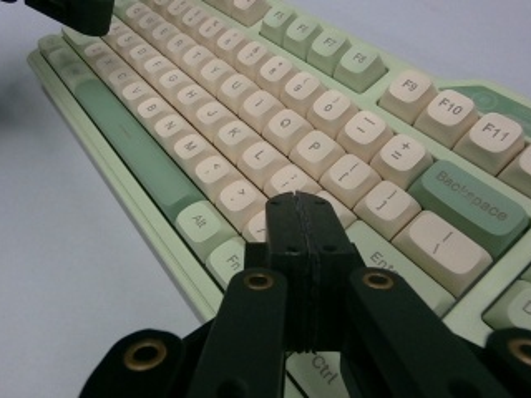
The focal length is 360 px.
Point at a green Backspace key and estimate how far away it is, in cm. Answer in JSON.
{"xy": [470, 198], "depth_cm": 12.2}
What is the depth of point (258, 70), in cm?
18.2
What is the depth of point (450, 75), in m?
0.199
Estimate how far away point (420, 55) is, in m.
0.211
